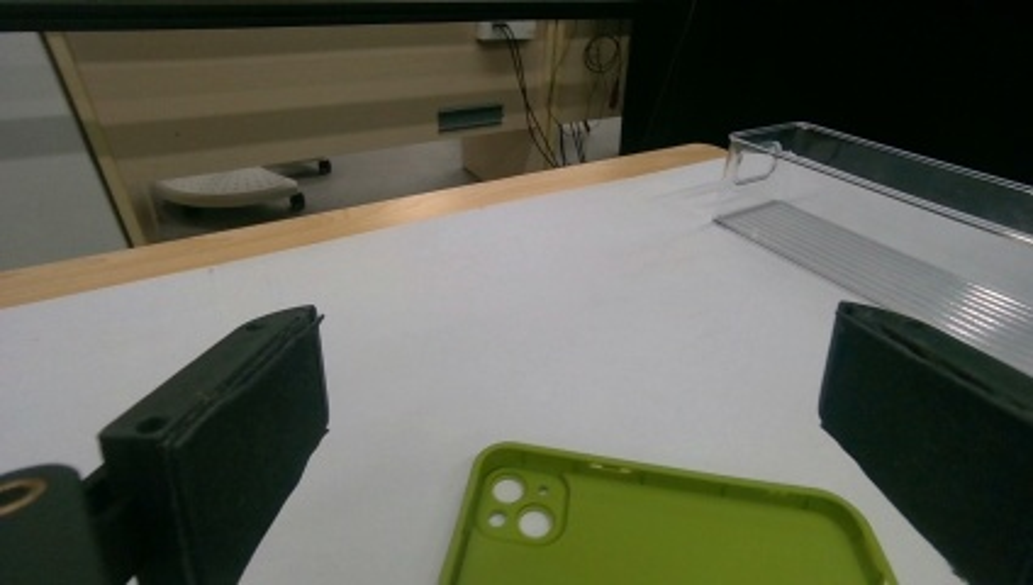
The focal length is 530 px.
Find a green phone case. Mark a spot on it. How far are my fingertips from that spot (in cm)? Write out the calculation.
Where the fingertips would meet: at (565, 322), depth ≈ 11.2 cm
Green phone case: at (571, 517), depth ≈ 20.5 cm
Ahead = object depth − fingertip depth = 20.5 − 11.2 = 9.3 cm
Right of the fingertips ≈ 1.1 cm
Down from the fingertips ≈ 8.1 cm
Distance = √(ahead² + right² + down²) = √(9.3² + 1.1² + 8.1²) = 12.4 cm
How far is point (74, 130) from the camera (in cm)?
108.1
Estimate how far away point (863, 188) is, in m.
0.344
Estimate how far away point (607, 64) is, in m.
1.685
